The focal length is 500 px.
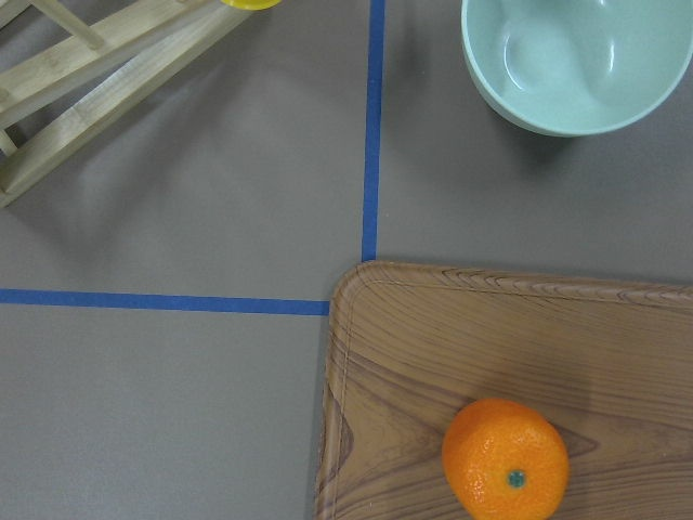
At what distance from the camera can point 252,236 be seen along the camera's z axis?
341 millimetres

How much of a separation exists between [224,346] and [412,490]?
0.15 metres

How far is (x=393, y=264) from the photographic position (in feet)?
1.09

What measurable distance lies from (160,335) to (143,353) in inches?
0.67

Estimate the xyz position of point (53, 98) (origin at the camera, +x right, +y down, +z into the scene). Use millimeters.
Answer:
(-162, -91, 278)

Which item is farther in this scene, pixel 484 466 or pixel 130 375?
pixel 130 375

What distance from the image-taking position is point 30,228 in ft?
1.12

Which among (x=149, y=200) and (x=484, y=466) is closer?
(x=484, y=466)

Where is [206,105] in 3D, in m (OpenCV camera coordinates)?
(-0.096, -0.107, 0.342)

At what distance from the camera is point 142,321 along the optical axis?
1.117 ft

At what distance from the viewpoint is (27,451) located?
34.0 cm

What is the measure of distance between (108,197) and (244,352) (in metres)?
0.14

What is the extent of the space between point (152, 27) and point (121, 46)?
0.02 metres

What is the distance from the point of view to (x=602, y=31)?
32.8 cm

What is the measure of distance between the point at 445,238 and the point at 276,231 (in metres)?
0.11

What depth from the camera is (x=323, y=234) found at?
34.0 centimetres

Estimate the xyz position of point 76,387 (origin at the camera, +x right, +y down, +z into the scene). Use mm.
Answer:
(-183, 84, 340)

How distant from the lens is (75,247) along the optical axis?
342 millimetres

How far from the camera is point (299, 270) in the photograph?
13.40 inches

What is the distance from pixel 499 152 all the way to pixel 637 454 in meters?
0.21

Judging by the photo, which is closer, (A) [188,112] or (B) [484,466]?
(B) [484,466]
